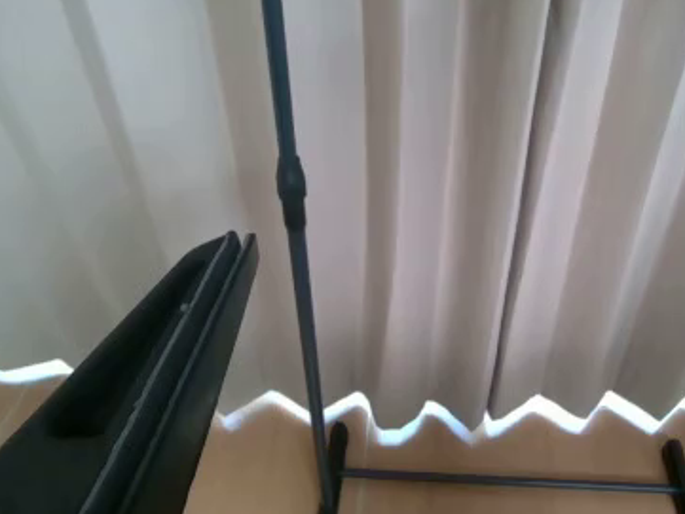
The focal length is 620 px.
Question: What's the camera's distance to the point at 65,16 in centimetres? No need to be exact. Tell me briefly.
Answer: Roughly 94cm.

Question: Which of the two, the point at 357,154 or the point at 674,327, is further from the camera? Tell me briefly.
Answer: The point at 674,327 is further away.

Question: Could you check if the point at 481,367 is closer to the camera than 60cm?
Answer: No

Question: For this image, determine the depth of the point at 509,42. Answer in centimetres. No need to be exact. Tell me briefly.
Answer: Around 85cm.

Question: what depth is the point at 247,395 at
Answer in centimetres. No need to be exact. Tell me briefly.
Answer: About 151cm from the camera.

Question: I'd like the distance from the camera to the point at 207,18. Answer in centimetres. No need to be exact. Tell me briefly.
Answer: Its depth is about 91cm.

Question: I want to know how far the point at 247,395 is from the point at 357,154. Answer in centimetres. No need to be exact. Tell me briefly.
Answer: approx 73cm

